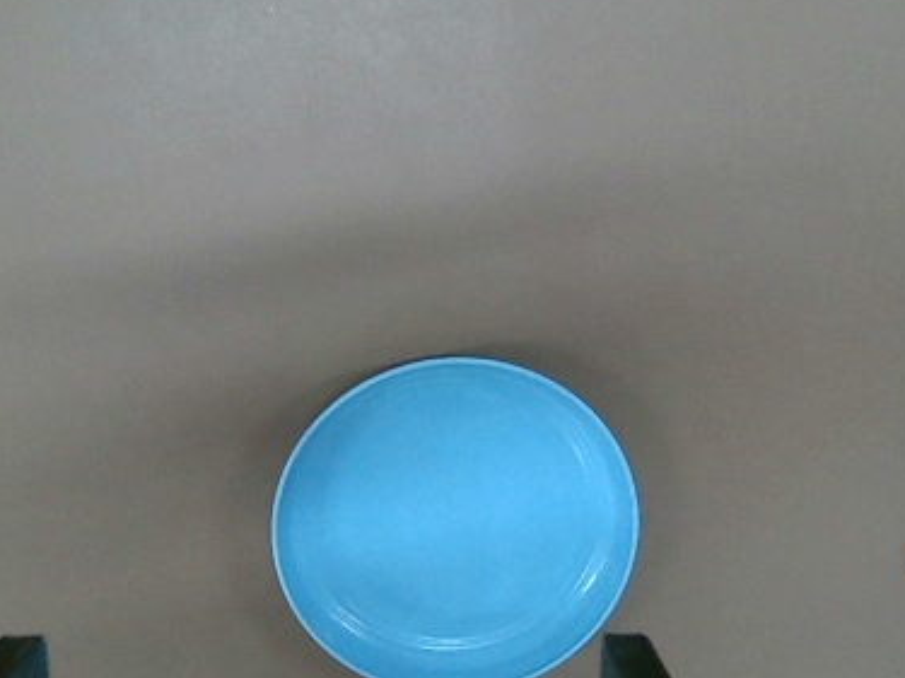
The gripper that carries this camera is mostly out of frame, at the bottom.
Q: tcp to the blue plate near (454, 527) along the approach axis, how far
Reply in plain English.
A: That'd be 35.2 centimeters.
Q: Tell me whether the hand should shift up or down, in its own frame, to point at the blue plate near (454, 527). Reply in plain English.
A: It's down.
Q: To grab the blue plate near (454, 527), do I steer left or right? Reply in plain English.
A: Right.
